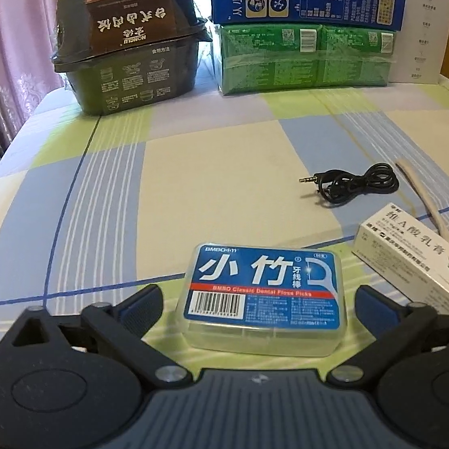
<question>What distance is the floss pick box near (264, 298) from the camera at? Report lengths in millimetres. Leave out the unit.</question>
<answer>143</answer>
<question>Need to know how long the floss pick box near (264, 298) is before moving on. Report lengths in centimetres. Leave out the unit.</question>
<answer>8.2</answer>
